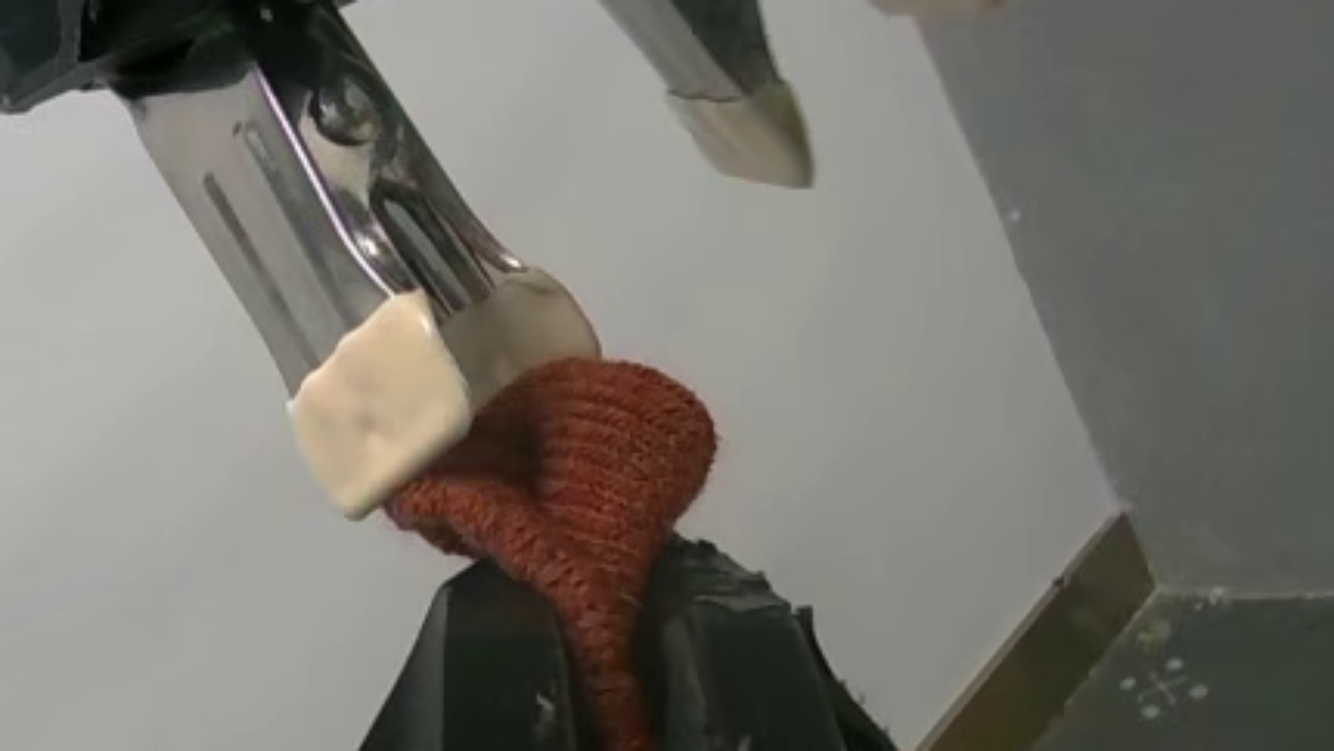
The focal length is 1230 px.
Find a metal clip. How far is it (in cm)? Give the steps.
Position in the image: (401, 318)
Endpoints: (207, 43), (469, 424)
Span in the image = √((469 - 207)² + (424 - 43)²) = 462 px
True span ≈ 3.7 cm
Distance from the camera = focal length · true span / span in the image = 1230 · 3.7 / 462 = 9.9 cm
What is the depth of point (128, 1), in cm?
9.3
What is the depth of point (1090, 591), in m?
1.084
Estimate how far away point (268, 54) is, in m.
0.096
